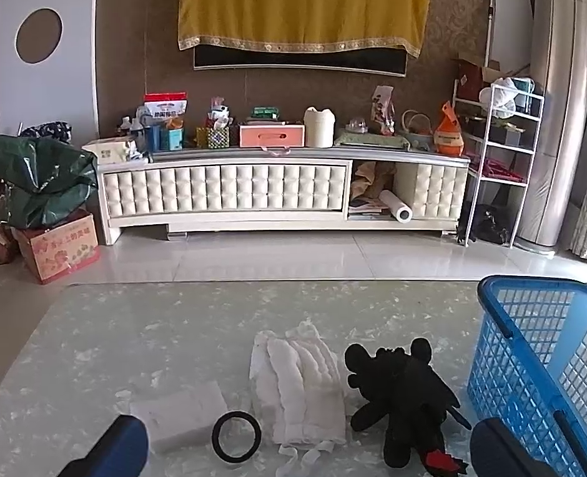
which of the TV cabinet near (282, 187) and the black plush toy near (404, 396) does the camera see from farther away The TV cabinet
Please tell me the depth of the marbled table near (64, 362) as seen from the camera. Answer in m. 0.381 m
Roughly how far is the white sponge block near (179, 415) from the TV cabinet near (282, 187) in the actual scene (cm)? 135.9 cm
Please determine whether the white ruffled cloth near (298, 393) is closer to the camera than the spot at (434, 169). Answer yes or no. Yes
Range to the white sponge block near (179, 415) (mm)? 313 mm
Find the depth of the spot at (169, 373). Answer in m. 0.379 m
